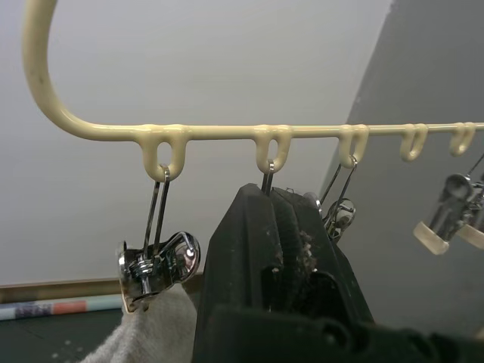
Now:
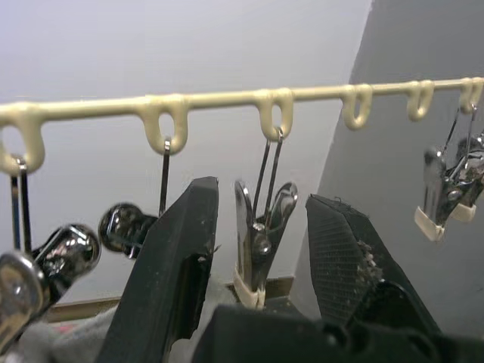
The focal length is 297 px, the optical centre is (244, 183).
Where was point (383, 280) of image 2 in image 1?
on the gripper
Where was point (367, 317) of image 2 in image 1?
on the gripper
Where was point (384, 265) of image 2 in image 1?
on the gripper
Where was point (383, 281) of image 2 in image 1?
on the gripper
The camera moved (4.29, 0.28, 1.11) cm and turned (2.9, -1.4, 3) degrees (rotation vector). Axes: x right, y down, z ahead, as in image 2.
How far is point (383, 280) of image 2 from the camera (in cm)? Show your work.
In image 1: it moves with the camera, so can't triangulate
Depth ~ 6.3 cm
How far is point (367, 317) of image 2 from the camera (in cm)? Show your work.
In image 1: it moves with the camera, so can't triangulate
Depth ~ 6.5 cm
